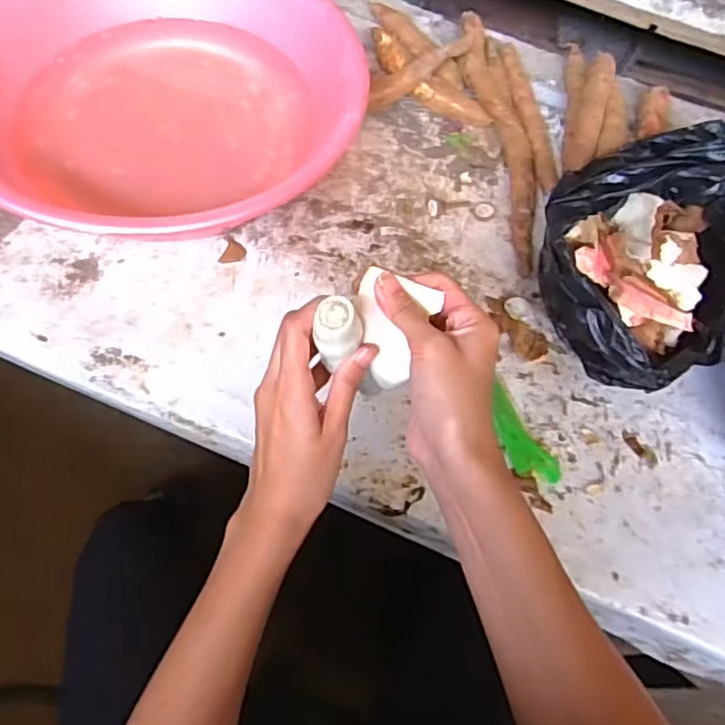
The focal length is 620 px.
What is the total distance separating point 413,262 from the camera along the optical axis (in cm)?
65.3

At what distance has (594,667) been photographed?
320mm

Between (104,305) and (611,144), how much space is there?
583 mm

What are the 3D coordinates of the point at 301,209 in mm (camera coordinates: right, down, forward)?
(-68, -173, 665)

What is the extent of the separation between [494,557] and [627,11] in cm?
80.5

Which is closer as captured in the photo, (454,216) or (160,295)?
(160,295)

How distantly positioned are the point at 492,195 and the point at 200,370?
380 millimetres

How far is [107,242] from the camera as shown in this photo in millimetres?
620

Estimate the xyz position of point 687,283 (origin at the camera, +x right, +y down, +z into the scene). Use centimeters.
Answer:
(31.0, -8.1, 60.5)

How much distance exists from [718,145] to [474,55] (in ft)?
0.963

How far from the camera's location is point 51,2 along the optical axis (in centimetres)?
62.9

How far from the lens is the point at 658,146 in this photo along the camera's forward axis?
0.652 meters

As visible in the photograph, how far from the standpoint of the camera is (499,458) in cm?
33.4

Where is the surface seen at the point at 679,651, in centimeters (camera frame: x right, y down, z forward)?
(26.2, 23.2, 58.0)

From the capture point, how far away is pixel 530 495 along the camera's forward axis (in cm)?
57.1

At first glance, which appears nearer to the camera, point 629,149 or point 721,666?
point 721,666

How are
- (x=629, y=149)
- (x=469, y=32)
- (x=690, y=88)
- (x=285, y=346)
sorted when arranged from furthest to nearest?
(x=690, y=88) > (x=469, y=32) > (x=629, y=149) > (x=285, y=346)

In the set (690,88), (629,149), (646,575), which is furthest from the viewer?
(690,88)

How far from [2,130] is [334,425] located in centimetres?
52.7

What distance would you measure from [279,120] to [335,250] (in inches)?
7.22

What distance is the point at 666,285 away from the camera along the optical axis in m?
0.598

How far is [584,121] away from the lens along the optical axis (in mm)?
693

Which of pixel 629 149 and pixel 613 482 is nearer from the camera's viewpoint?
pixel 613 482
